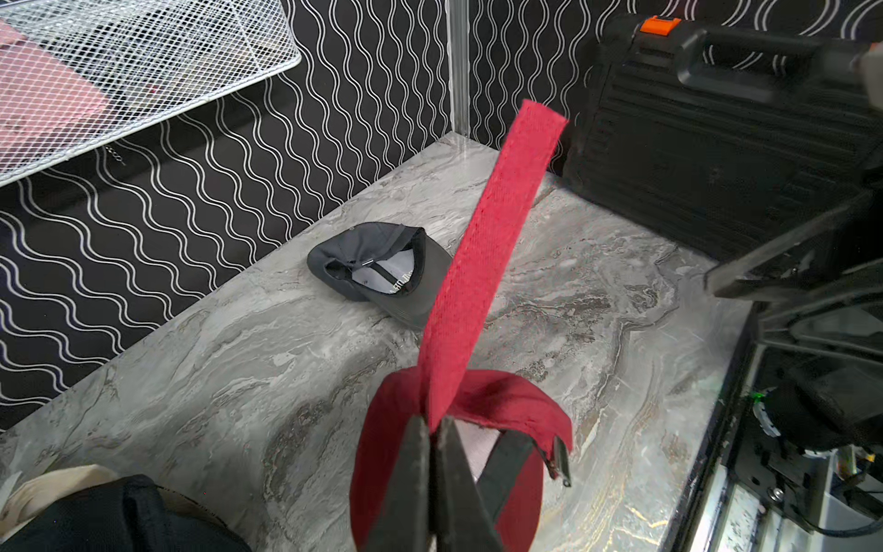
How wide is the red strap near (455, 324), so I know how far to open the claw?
17 millimetres.
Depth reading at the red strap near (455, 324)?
94 millimetres.
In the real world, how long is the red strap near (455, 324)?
91 millimetres.
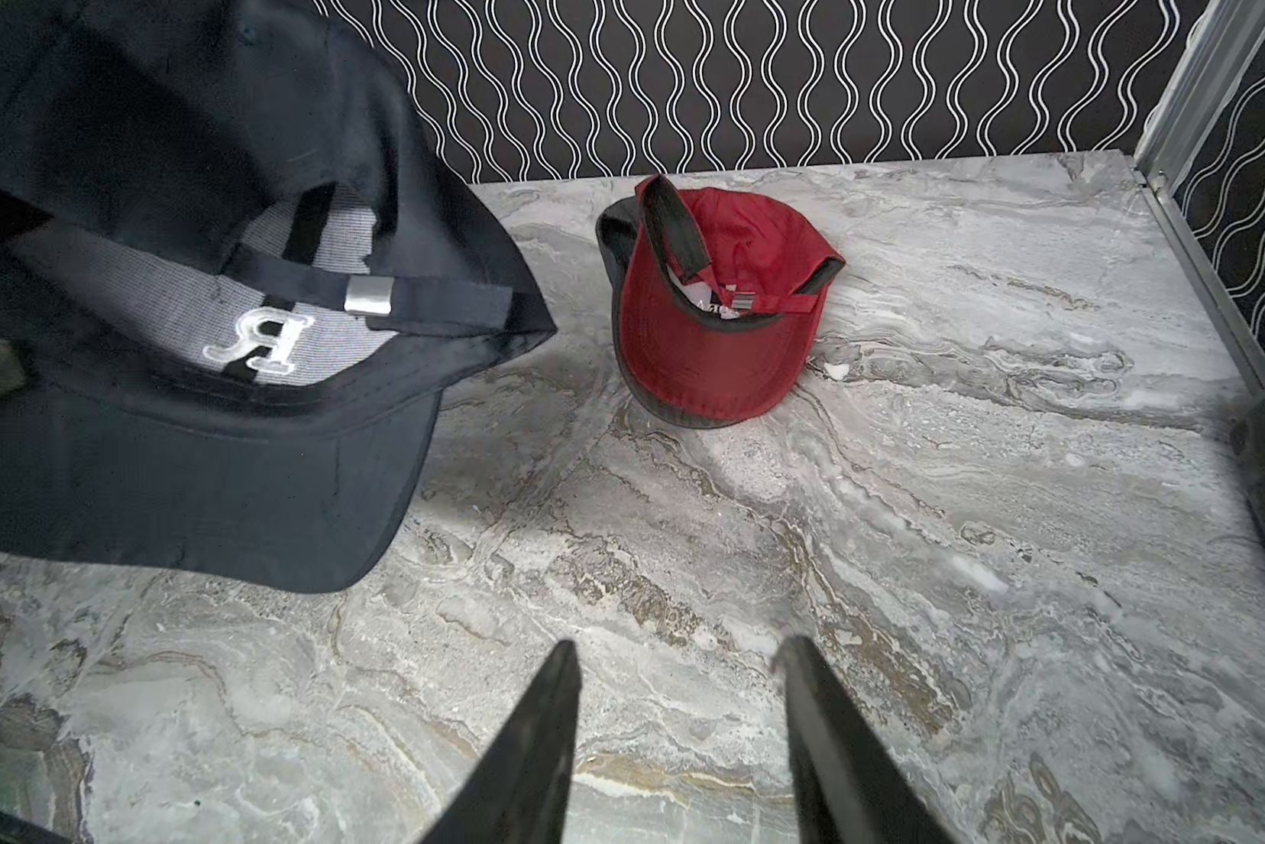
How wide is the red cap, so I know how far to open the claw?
168 millimetres.
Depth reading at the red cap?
520 millimetres.
